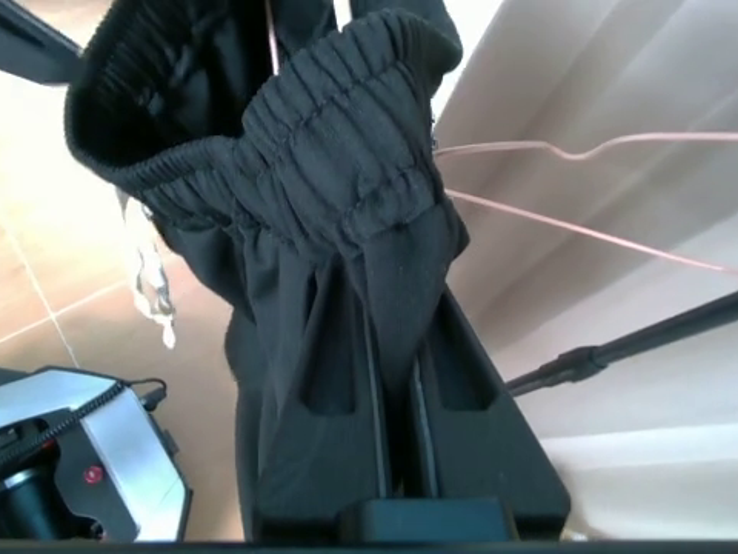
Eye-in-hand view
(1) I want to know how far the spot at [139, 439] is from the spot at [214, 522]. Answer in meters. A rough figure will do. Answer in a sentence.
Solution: The distance is about 0.30 meters.
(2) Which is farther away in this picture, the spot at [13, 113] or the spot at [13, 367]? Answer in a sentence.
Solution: It's the spot at [13, 113].
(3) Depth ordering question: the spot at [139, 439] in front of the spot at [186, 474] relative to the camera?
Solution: yes
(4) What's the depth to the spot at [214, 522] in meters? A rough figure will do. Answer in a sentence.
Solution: I'd estimate 1.07 meters.
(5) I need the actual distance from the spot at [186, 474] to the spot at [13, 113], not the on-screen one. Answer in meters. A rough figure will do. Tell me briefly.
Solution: Just about 1.07 meters.
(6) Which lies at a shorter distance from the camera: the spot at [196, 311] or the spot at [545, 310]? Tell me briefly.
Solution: Closer: the spot at [545, 310]
